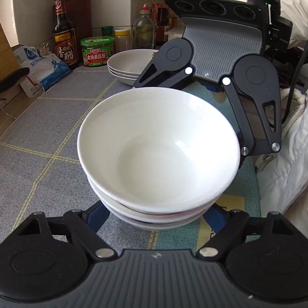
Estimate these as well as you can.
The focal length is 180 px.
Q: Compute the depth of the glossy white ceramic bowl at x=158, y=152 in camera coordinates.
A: 155 millimetres or so.
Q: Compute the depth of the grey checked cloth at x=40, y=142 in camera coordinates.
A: 237 millimetres or so.
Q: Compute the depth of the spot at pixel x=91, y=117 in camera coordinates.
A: 122 millimetres or so.
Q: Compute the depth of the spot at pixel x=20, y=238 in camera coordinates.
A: 54 millimetres or so.
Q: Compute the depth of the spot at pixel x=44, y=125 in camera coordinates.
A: 265 millimetres or so.
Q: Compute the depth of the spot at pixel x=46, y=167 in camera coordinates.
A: 205 millimetres or so.
